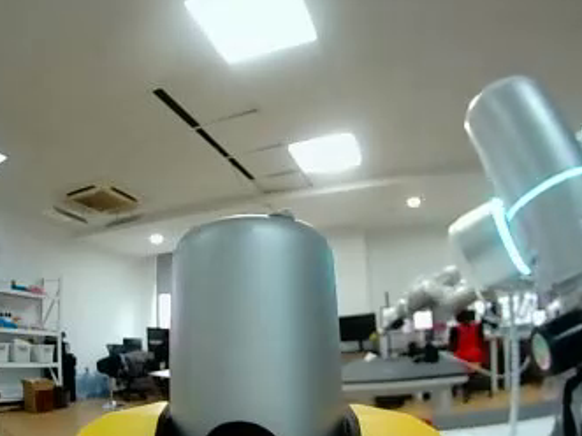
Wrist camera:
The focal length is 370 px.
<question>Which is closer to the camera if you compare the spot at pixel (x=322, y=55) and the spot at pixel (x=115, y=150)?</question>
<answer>spot at pixel (x=322, y=55)</answer>
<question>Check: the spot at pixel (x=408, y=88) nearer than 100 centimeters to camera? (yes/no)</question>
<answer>No</answer>
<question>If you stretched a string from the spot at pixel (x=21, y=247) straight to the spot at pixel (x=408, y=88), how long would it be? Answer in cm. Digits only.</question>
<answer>491</answer>
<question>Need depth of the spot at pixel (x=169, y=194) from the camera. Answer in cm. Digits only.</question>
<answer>419</answer>
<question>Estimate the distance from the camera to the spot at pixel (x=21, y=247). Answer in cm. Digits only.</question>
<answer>406</answer>
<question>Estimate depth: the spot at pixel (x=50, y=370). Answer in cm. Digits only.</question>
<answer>384</answer>
